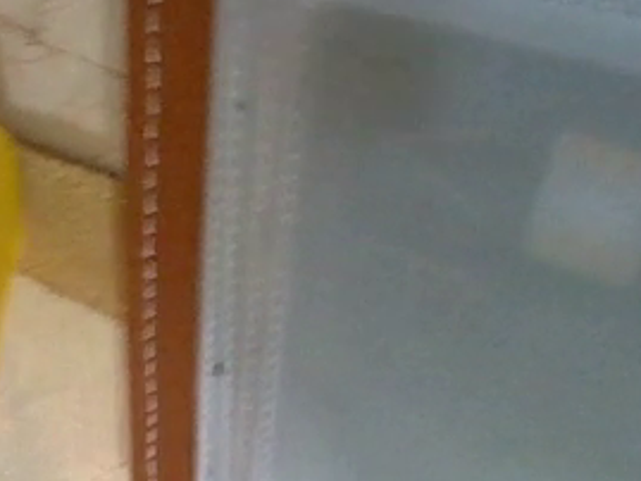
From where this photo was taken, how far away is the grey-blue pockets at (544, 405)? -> 86 mm
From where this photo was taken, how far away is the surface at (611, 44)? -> 74 mm
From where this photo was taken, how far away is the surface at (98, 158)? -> 113 mm
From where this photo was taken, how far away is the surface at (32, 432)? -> 146 mm
